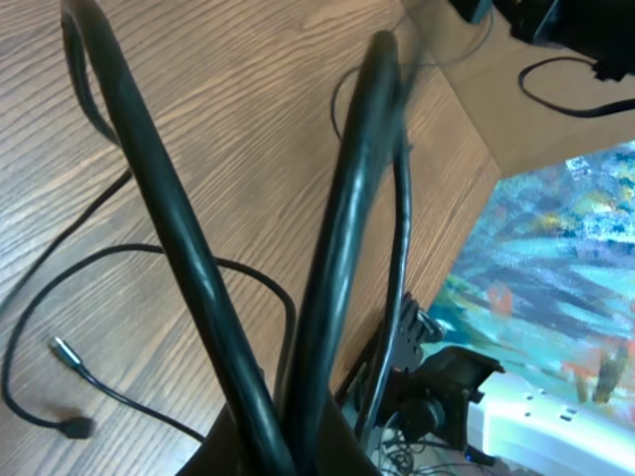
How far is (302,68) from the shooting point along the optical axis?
575 mm

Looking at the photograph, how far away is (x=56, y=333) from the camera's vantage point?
341mm

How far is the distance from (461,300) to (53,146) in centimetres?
106.3

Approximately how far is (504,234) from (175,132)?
78.0 cm

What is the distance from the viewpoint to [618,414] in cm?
112.5

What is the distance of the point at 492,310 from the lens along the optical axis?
1.144 meters

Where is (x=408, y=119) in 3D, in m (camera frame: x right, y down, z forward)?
(0.144, -0.190, 0.701)

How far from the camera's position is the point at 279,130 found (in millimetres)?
531

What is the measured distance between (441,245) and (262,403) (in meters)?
0.659

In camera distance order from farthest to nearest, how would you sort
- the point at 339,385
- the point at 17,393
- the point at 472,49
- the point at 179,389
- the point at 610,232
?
the point at 610,232 → the point at 472,49 → the point at 339,385 → the point at 179,389 → the point at 17,393

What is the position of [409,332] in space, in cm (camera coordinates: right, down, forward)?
(12.0, 12.5, 57.5)

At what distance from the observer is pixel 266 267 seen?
0.482 metres

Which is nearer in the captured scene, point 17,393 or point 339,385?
point 17,393

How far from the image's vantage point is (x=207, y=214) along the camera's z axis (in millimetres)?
448

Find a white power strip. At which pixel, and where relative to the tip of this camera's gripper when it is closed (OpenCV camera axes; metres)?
[554,417], offset (0.196, 0.109, 0.258)

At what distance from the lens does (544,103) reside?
2.443 ft

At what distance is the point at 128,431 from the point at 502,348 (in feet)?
3.587

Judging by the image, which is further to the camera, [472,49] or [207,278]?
[472,49]
